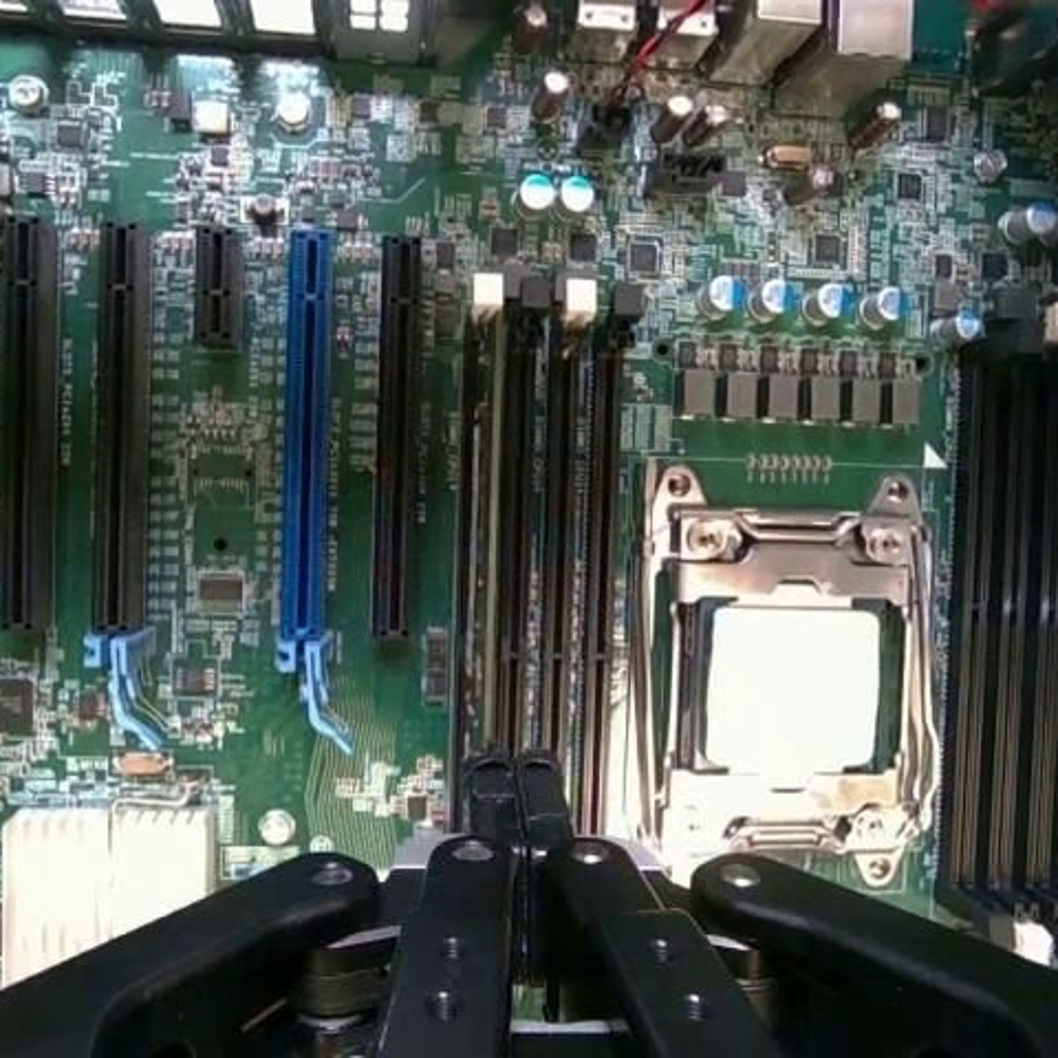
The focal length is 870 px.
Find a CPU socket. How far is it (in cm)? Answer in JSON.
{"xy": [783, 666], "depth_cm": 20.6}
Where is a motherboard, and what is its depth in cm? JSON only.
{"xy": [278, 435], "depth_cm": 20.1}
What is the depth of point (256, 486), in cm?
20.0
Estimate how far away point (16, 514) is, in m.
0.189
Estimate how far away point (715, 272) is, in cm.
20.8
